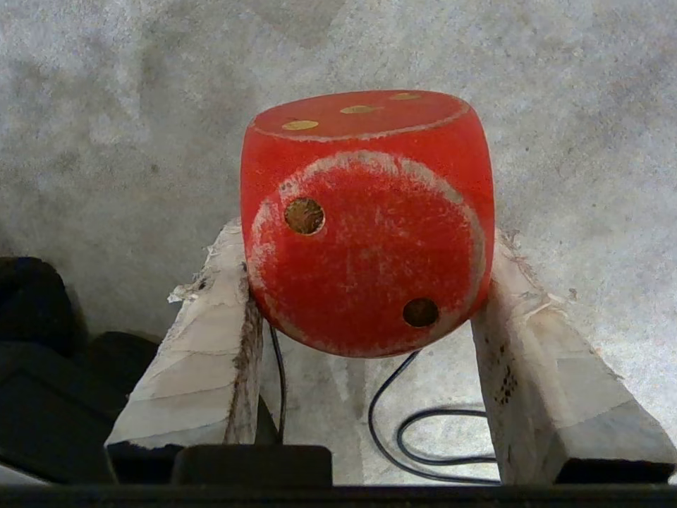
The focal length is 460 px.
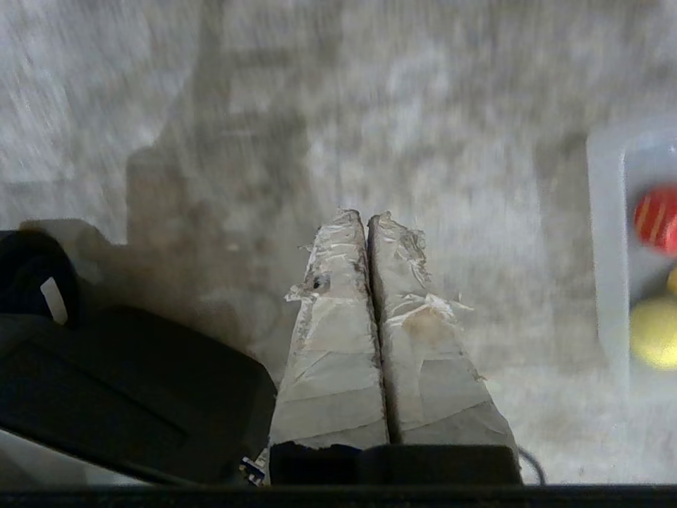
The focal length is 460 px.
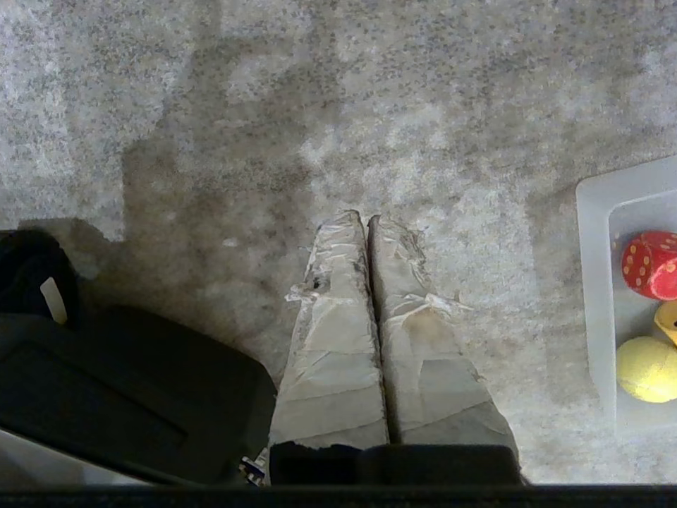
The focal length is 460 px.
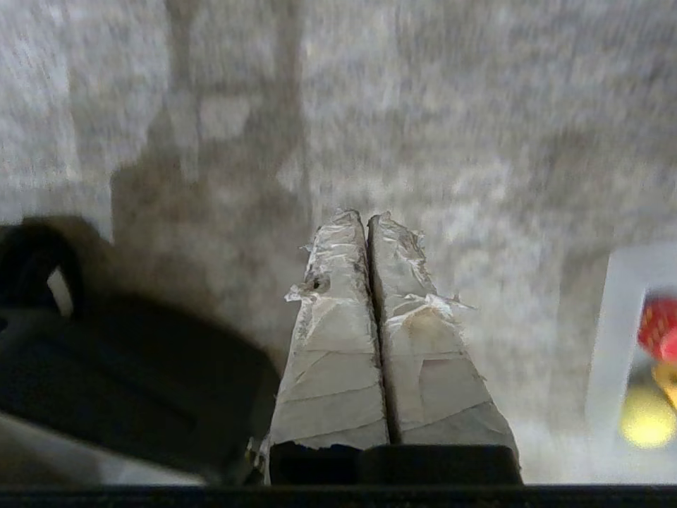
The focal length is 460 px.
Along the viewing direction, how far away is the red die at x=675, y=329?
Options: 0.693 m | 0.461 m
0.461 m
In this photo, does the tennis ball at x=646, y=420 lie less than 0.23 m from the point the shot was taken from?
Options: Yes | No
No
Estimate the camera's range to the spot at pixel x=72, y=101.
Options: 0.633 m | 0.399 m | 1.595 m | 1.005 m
0.399 m
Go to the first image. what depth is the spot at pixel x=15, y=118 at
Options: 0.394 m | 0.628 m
0.394 m
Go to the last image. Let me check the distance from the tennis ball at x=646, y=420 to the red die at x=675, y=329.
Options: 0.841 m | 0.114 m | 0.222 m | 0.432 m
0.114 m
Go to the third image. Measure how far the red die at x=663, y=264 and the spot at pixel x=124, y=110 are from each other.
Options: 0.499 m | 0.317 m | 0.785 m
0.499 m
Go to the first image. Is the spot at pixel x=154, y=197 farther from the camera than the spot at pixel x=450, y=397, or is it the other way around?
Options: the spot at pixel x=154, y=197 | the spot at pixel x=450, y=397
the spot at pixel x=450, y=397
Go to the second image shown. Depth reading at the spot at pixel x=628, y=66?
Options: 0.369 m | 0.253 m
0.369 m
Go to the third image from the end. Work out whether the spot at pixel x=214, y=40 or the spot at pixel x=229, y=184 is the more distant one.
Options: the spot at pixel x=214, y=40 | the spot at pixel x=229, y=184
the spot at pixel x=229, y=184
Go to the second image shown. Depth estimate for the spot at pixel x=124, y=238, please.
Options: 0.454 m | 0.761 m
0.454 m
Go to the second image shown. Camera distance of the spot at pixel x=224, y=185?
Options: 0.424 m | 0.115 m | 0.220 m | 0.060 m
0.424 m
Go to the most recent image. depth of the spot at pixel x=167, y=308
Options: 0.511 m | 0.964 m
0.511 m
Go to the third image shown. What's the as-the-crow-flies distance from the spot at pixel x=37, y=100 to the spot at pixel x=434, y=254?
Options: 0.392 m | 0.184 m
0.392 m
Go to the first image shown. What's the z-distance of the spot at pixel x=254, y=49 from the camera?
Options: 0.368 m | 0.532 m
0.368 m
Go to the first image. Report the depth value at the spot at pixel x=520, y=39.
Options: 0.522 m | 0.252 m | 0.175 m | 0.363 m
0.363 m
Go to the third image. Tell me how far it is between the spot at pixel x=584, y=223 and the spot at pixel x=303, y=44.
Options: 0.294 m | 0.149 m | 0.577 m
0.294 m
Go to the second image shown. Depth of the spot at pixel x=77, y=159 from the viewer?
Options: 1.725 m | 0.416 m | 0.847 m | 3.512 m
0.416 m
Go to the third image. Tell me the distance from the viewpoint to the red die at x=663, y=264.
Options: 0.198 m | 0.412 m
0.412 m
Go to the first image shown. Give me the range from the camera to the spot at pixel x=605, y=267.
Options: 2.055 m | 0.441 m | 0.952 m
0.441 m
